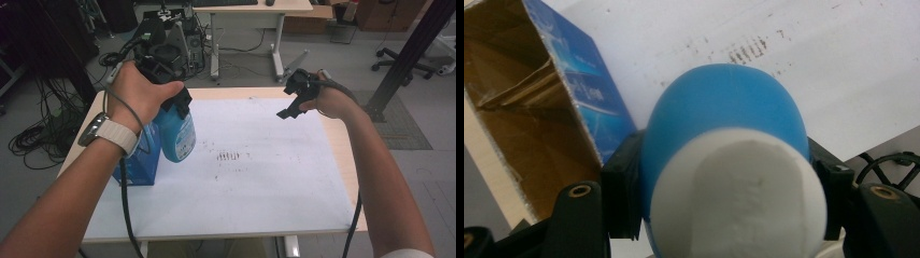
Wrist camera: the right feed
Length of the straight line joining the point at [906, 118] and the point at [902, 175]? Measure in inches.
31.9 in
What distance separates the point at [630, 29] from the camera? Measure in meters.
0.396 m
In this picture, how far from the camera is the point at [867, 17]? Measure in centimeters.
38.0 cm
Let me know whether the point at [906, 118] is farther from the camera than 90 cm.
No
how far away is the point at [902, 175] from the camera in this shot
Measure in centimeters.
96.8 cm
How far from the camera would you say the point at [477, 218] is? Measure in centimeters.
113.8 cm
